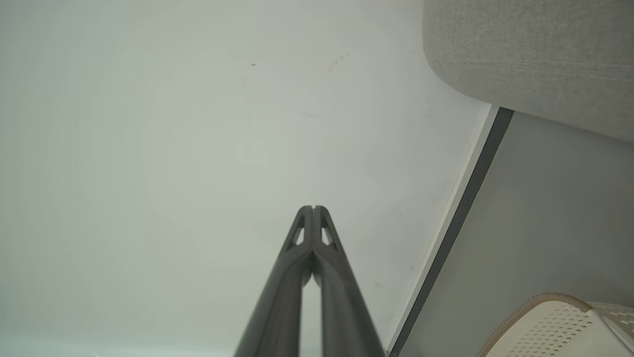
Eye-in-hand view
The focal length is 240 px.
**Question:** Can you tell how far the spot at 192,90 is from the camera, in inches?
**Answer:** 19.4 in

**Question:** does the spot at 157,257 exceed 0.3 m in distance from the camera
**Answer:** Yes

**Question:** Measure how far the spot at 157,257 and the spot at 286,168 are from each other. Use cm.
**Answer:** 47.6 cm

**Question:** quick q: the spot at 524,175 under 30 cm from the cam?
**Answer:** No

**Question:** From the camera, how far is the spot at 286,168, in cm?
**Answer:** 58.0 cm

